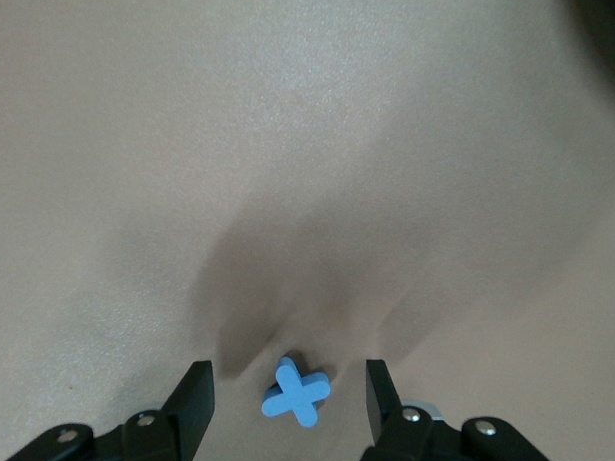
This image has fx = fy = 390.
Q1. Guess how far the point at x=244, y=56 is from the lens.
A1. approximately 149 mm

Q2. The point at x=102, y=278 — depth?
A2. approximately 157 mm

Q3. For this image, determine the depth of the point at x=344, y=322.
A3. approximately 164 mm

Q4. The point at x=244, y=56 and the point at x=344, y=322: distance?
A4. approximately 114 mm

